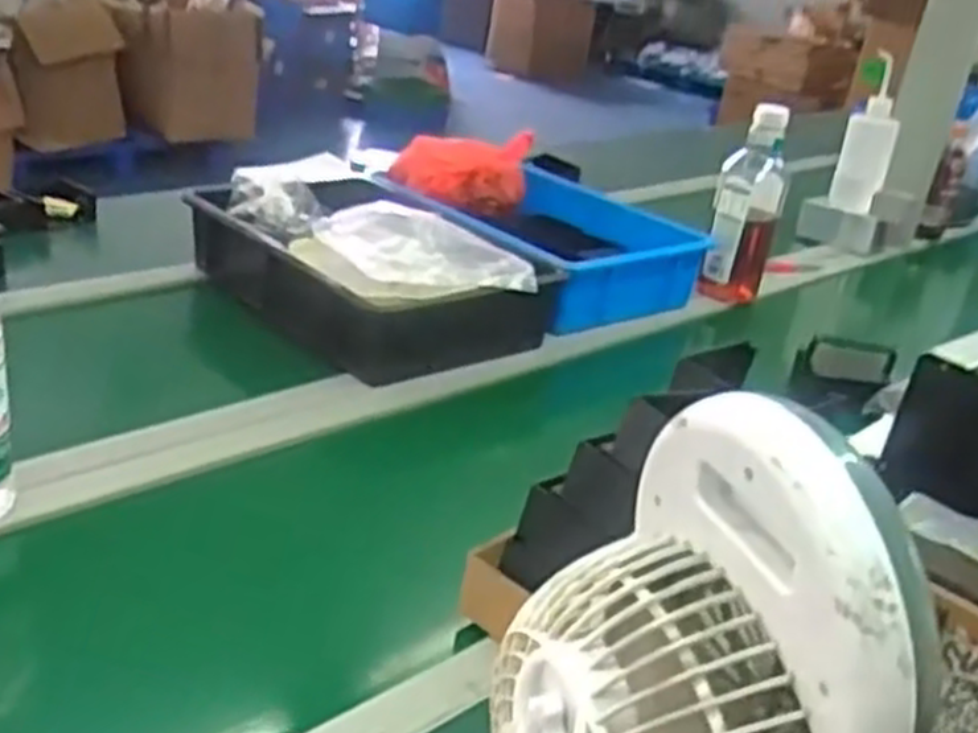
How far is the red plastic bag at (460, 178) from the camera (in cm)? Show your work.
Edges: (386, 174), (523, 169)
Real size ≈ 19.1 cm
Apparent size = √((523 − 386)² + (174 − 169)²) = 137 px
Focal length ≈ 1050 px
Distance from the camera = focal length × real size / apparent size = 1050 × 19.1 / 137 = 146.4 cm
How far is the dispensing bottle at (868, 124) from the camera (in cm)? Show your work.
Edges: (891, 53), (848, 212)
Real size ≈ 25.4 cm
Apparent size = √((891 − 848)² + (212 − 53)²) = 165 px
Distance from the camera = focal length × real size / apparent size = 1050 × 25.4 / 165 = 161.6 cm
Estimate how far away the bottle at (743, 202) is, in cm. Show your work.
Edges: (770, 103), (726, 303)
Real size ≈ 26.6 cm
Apparent size = √((770 − 726)² + (303 − 103)²) = 205 px
Distance from the camera = focal length × real size / apparent size = 1050 × 26.6 / 205 = 136.2 cm
